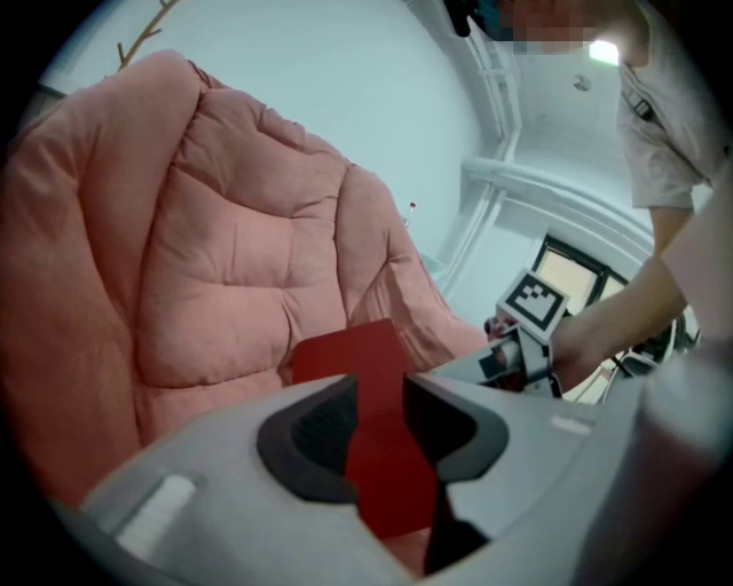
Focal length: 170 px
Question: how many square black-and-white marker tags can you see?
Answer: There is one black-and-white marker tag.

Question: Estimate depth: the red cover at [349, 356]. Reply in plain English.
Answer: 0.248 metres.

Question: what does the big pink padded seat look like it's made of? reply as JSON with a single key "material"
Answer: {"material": "fabric"}

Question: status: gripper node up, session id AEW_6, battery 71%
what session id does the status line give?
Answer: Session id AEW_6

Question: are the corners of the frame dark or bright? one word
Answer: Dark

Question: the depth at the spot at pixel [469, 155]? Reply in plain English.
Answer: Close to 1.763 metres.

